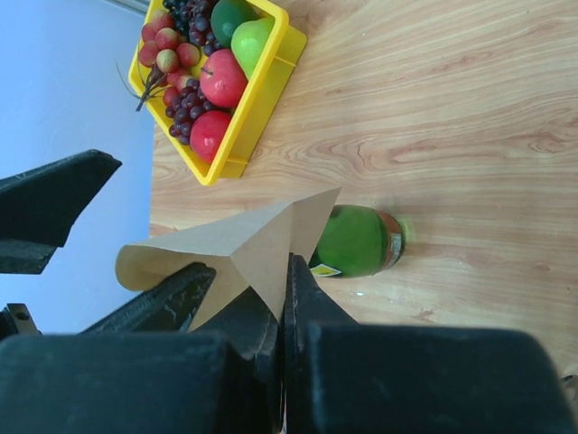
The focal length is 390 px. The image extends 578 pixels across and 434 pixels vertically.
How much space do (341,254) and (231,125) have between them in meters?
0.259

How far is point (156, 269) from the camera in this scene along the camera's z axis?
0.133 m

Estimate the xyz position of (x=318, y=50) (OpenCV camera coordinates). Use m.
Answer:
(0.037, -0.207, 0.480)

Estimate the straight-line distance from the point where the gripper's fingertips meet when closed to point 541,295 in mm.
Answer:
261

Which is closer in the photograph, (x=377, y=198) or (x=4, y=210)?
(x=4, y=210)

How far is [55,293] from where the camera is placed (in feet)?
2.359

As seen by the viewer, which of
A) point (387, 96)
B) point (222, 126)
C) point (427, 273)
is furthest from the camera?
point (222, 126)

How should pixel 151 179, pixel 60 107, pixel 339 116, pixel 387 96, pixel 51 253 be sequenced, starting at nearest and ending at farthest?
pixel 51 253
pixel 387 96
pixel 339 116
pixel 60 107
pixel 151 179

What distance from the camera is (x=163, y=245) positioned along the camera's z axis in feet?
0.400

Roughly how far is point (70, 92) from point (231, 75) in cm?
40.4

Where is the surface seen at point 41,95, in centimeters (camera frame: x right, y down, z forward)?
(-44.9, -22.0, 69.1)

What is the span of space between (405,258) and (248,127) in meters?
0.269

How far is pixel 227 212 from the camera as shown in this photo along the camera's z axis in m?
0.602

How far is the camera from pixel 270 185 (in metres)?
0.533

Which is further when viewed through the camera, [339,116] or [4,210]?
[339,116]

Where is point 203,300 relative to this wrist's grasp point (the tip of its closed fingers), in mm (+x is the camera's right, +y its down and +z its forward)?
(-26, 16, 3)

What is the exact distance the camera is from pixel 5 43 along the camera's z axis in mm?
652

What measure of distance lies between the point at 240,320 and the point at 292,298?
0.018m

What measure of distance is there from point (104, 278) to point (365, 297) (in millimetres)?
583

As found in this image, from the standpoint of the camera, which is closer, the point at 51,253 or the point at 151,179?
the point at 51,253

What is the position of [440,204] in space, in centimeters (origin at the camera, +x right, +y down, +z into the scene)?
(14.2, -1.2, 36.4)

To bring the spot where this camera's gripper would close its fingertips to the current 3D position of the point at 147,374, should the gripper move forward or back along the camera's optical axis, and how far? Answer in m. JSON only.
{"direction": "back", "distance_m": 0.117}

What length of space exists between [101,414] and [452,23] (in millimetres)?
420

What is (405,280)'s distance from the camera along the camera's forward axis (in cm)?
38.7

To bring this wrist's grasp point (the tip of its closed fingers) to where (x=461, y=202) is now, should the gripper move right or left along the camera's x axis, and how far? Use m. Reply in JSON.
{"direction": "right", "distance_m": 0.163}

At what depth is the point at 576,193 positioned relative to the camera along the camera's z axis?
0.290 metres

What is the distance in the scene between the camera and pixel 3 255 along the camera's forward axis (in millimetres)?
182
